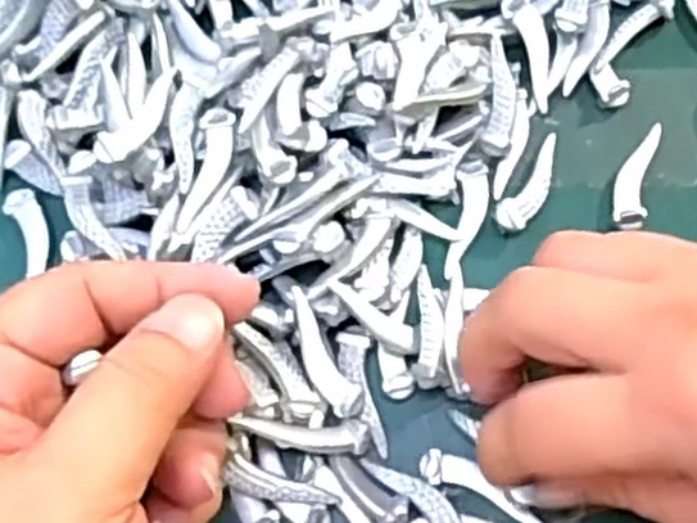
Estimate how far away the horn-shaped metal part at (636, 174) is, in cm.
30.5
